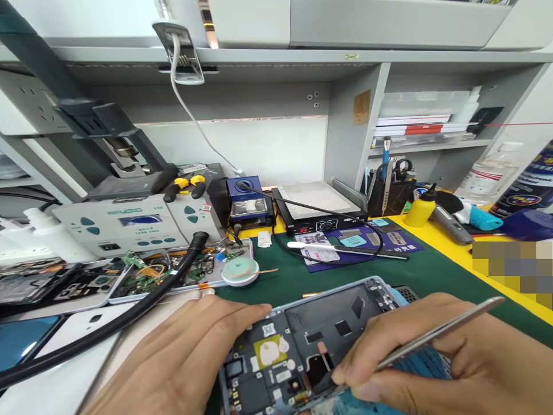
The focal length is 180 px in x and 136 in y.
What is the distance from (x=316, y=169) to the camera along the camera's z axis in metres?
0.55

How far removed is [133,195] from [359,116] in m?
0.40

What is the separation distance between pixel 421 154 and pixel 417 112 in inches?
10.16

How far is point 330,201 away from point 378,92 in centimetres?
24.5

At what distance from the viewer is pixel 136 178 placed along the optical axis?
0.997 ft

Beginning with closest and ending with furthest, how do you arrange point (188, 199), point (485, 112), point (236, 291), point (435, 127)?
point (236, 291) → point (188, 199) → point (435, 127) → point (485, 112)

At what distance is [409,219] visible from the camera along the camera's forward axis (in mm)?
350

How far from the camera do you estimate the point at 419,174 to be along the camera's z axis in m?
0.54

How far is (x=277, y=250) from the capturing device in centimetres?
31.7

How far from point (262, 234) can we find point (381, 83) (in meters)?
0.38

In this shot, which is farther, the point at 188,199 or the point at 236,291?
the point at 188,199

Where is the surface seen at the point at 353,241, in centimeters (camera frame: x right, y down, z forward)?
(13.6, 7.9, 31.4)

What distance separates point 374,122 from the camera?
1.002ft

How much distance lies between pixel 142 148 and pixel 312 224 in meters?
0.31

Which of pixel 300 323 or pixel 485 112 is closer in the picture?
pixel 300 323

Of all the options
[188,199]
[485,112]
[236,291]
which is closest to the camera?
[236,291]

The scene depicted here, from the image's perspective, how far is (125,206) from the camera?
27.1 centimetres

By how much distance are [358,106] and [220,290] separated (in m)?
0.46

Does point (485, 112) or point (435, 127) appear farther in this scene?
point (485, 112)

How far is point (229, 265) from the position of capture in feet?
0.83

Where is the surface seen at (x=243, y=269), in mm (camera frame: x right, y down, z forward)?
(-42, 107, 246)

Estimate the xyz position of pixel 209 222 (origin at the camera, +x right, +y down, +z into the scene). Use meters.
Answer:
(-0.104, 0.032, 0.299)

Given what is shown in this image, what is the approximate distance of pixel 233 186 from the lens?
0.40 m
